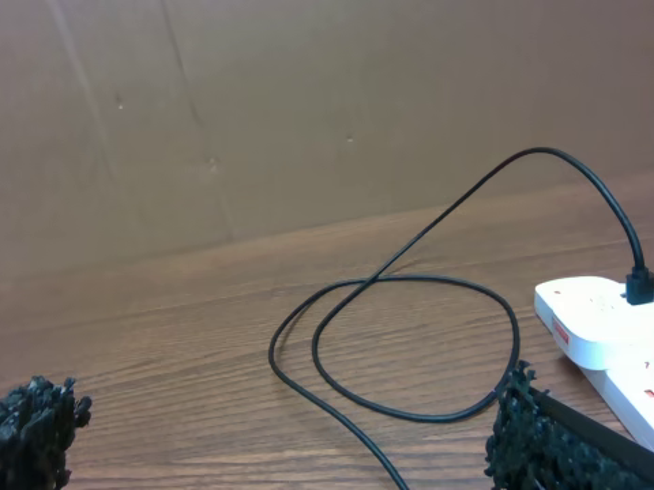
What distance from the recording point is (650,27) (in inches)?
21.21

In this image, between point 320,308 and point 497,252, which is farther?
point 497,252

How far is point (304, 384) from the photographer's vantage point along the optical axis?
0.364m

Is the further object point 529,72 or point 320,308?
point 529,72

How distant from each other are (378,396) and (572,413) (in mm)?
272

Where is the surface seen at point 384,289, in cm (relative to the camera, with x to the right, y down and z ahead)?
(5.9, 4.6, 46.6)

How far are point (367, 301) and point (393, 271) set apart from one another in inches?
2.31

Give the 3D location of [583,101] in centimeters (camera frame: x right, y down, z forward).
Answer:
(31.6, -17.8, 57.3)

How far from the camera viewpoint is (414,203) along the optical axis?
0.630m

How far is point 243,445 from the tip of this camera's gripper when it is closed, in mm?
256

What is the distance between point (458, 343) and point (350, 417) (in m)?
0.113

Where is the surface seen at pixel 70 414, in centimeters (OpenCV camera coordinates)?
(-5.5, 3.7, 9.0)

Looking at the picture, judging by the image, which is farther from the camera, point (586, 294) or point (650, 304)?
point (586, 294)

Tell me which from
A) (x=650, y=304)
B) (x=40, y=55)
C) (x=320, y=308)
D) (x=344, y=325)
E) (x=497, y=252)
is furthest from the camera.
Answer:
(x=40, y=55)

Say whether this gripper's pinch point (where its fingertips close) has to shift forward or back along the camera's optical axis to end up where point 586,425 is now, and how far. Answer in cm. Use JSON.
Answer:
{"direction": "back", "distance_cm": 1.8}

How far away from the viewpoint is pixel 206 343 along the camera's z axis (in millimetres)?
437

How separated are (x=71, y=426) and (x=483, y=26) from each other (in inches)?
22.97

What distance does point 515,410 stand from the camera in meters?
0.092

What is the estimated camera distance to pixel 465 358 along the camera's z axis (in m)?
0.359

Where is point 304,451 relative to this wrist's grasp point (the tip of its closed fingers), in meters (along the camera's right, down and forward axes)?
(-0.007, 0.109, 0.211)

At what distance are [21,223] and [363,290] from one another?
21.51 inches

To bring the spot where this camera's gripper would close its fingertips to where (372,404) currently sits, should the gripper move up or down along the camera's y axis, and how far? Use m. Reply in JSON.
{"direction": "down", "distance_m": 0.084}

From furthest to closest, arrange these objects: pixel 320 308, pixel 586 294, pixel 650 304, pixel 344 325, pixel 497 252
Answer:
pixel 497 252, pixel 320 308, pixel 344 325, pixel 586 294, pixel 650 304

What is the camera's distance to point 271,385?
36.8 cm

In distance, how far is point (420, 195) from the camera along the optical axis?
0.625 m

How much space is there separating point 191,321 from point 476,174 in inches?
16.33

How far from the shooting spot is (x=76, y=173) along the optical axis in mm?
610
